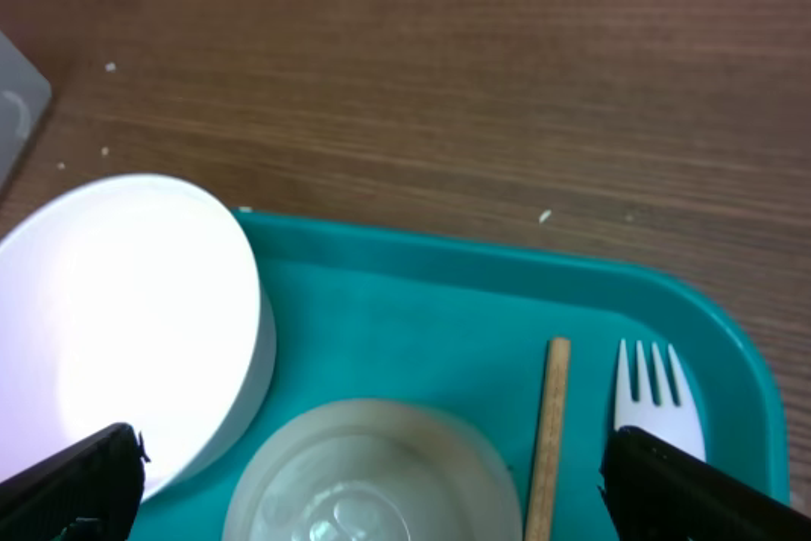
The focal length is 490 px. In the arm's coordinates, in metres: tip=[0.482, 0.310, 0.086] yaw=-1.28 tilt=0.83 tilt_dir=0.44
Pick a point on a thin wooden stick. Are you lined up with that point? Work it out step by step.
Thin wooden stick: at (553, 426)
Where the gripper would land if lowered vertically: (412, 463)
Offset right in the picture ≈ 0.050 m
Offset up in the picture ≈ 0.012 m
Picture right, in the arm's axes = (cos(yaw), sin(yaw)) = (cos(-1.28), sin(-1.28)) = (0.287, -0.958)
Picture up, in the arm's axes = (-sin(yaw), cos(yaw)) = (0.958, 0.287)
Move = offset right × picture right + offset up × picture up = 0.050 × (0.287, -0.958) + 0.012 × (0.958, 0.287) = (0.026, -0.044) m
New position = tip + move = (0.482, 0.310) + (0.026, -0.044) = (0.508, 0.266) m
Distance to move = √(0.026² + (-0.044)²) = 0.051 m
Lined up (within 0.02 m)? 0.051 ≥ 0.02, so no
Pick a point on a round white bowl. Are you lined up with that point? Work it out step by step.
Round white bowl: at (96, 342)
Where the gripper would land if lowered vertically: (412, 463)
Offset right in the picture ≈ -0.132 m
Offset up in the picture ≈ 0.047 m
Picture right, in the arm's axes = (cos(yaw), sin(yaw)) = (cos(-1.28), sin(-1.28)) = (0.287, -0.958)
Picture up, in the arm's axes = (-sin(yaw), cos(yaw)) = (0.958, 0.287)
Move = offset right × picture right + offset up × picture up = -0.132 × (0.287, -0.958) + 0.047 × (0.958, 0.287) = (0.007, 0.140) m
New position = tip + move = (0.482, 0.310) + (0.007, 0.140) = (0.489, 0.450) m
Distance to move = √(0.007² + 0.140²) = 0.140 m
Lined up (within 0.02 m)? 0.140 ≥ 0.02, so no
